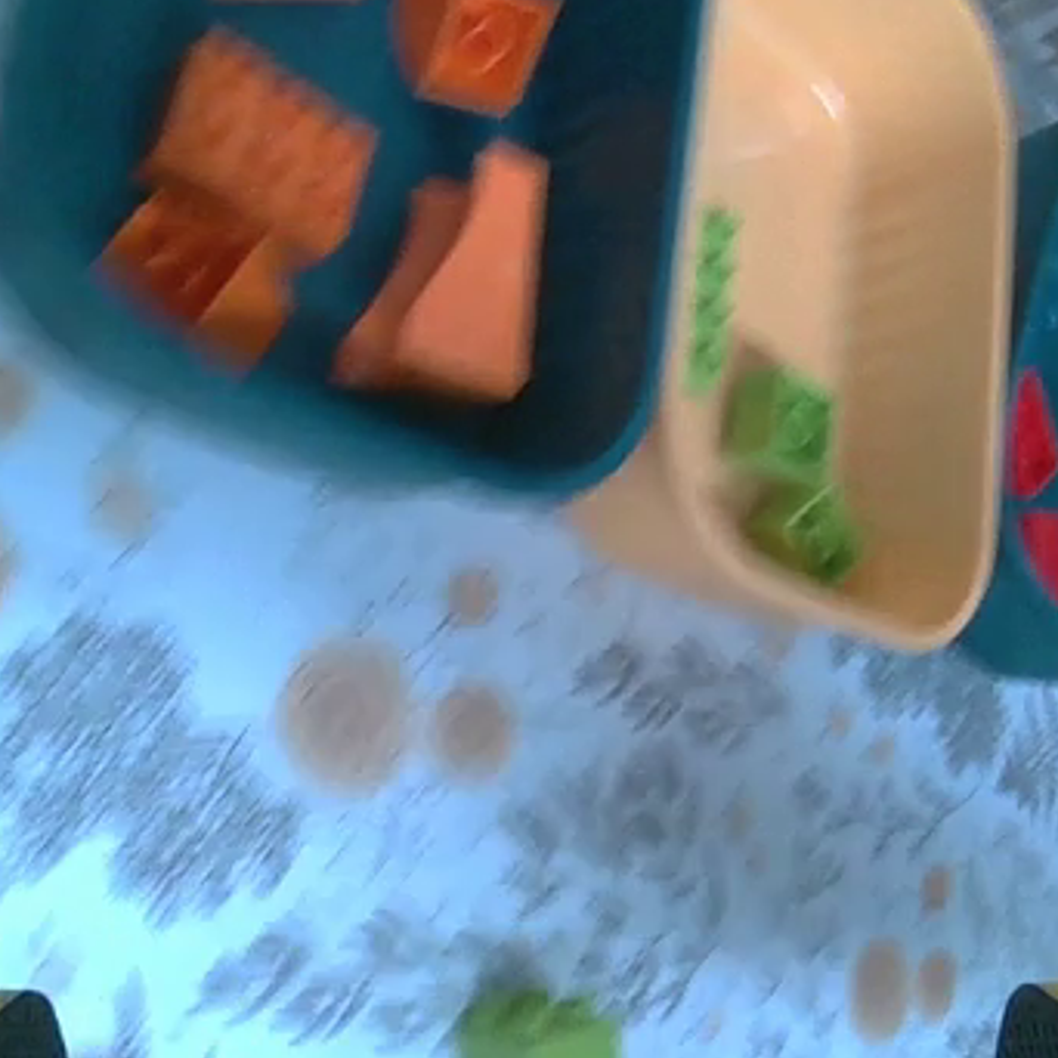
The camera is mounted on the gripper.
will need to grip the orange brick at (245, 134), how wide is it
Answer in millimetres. 50 mm
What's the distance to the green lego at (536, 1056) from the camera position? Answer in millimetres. 306 mm
